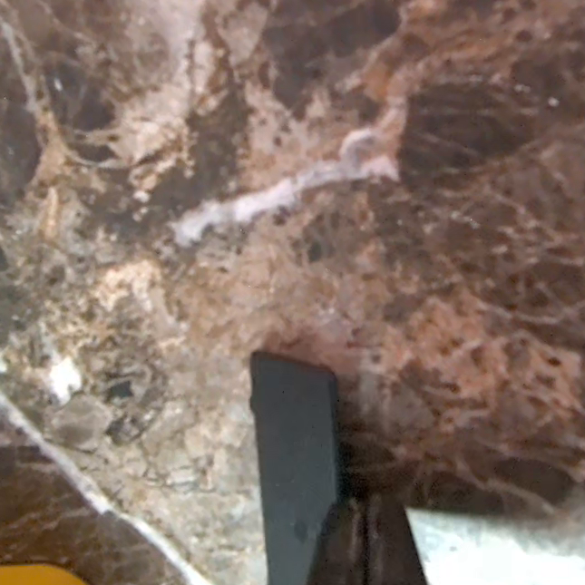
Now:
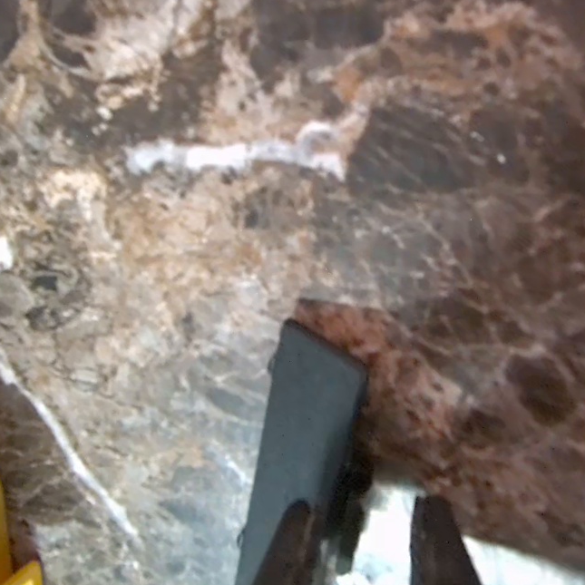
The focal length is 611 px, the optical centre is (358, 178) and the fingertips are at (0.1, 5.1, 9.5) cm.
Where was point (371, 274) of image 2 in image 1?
[452, 266]
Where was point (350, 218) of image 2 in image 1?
[415, 215]
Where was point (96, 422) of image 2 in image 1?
[204, 523]
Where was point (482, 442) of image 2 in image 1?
out of view
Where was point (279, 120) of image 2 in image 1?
[318, 141]
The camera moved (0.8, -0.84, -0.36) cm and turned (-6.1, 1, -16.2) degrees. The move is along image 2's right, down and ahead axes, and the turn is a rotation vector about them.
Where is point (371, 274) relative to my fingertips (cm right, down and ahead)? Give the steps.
In image 1: (452, 266)
Lens distortion: small
Corrected for the turn = (452, 266) rotated by (6.1, -1, 16.2) degrees = (421, 222)
Parallax in y = 222 - 274 = -52 px
Pixels from centre = 222 - 178 = 44 px
Depth = (focal length * move down - pixels from centre * move ahead) / parallax = (611 * (-0.84) - 44 * (-0.36)) / (-52) = (-513.24 - (-15.84)) / (-52) = -497.4 / (-52) = 9.6 cm
Right of the camera = (x - centre x) * depth / focal length = (371 - 358) * 9.6 / 611 = 0.2 cm
Down from the camera = (y - centre y) * depth / focal length = (274 - 178) * 9.6 / 611 = 1.5 cm
Offset = (right, down, depth) - fingertips = (0.2, 1.5, 9.6) - (0.1, 5.1, 9.5) = (0.1, -3.6, 0.1) cm
Would the fingertips close on that exact spot? no
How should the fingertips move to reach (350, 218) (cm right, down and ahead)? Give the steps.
In image 1: (415, 215)
Lens distortion: small
Corrected for the turn = (415, 215) rotated by (6.1, -1, 16.2) degrees = (401, 164)
Parallax in y = 164 - 218 = -54 px
Pixels from centre = 164 - 178 = -14 px
Depth = (focal length * move down - pixels from centre * move ahead) / parallax = (611 * (-0.84) - (-14) * (-0.36)) / (-54) = (-513.24 - 5.04) / (-54) = -518.28 / (-54) = 9.6 cm
Right of the camera = (x - centre x) * depth / focal length = (350 - 358) * 9.6 / 611 = -0.1 cm
Down from the camera = (y - centre y) * depth / focal length = (218 - 178) * 9.6 / 611 = 0.6 cm
Offset = (right, down, depth) - fingertips = (-0.1, 0.6, 9.6) - (0.1, 5.1, 9.5) = (-0.2, -4.5, 0.1) cm
Would the fingertips close on that exact spot? no
